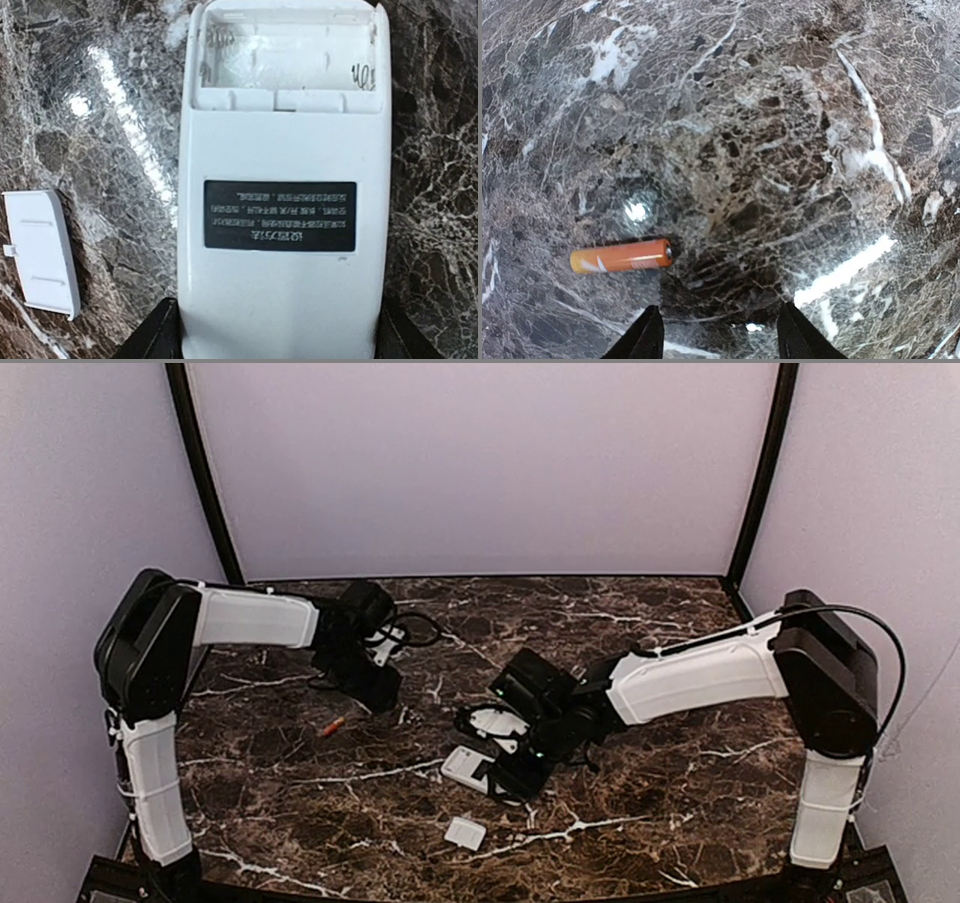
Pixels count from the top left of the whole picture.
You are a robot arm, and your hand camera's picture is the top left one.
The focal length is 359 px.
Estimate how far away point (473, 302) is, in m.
0.098
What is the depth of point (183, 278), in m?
0.085
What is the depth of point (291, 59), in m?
0.094
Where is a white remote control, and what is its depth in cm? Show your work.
Position in the image: (280, 229)
Endpoints: (180, 188), (388, 192)
Apparent size = sqrt((388 - 180)^2 + (192 - 188)^2) = 208 px
True size ≈ 5.2 cm
Distance = focal length * true size / apparent size = 359 * 5.2 / 208 = 9.0 cm
